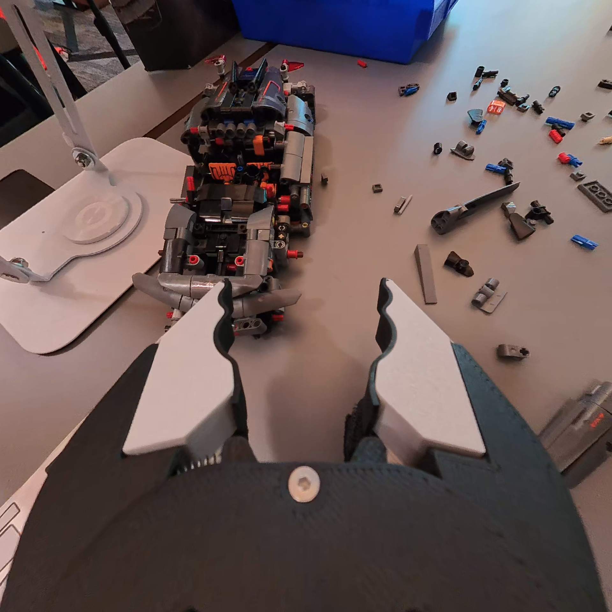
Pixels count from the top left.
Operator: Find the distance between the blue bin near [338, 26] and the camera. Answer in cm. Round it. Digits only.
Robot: 33
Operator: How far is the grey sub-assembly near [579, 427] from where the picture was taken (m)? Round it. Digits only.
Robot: 0.14
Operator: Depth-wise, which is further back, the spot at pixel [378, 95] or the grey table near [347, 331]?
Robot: spot at pixel [378, 95]
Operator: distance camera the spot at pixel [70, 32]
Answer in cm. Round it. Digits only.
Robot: 232
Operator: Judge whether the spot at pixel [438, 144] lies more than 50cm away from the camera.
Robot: no
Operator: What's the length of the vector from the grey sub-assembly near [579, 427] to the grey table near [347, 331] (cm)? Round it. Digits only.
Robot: 13
